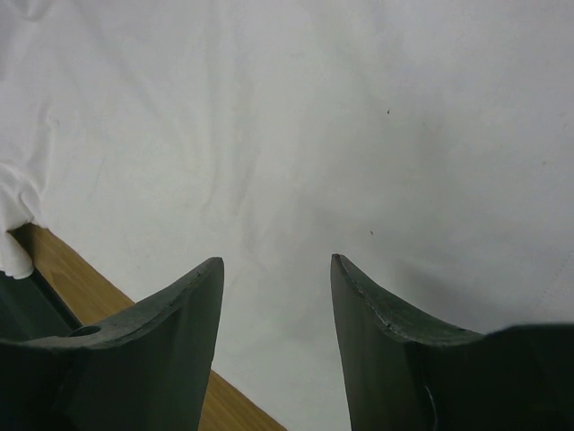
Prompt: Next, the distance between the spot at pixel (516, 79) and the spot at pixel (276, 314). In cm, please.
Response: ~18.7 cm

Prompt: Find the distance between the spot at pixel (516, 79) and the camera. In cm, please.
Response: ~15.9 cm

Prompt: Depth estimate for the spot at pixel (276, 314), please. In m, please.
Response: ~0.238 m

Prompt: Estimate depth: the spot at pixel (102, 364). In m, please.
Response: ~0.052 m

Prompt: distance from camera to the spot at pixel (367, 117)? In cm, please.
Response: ~19.3 cm

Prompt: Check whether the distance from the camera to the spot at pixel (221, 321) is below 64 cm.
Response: yes

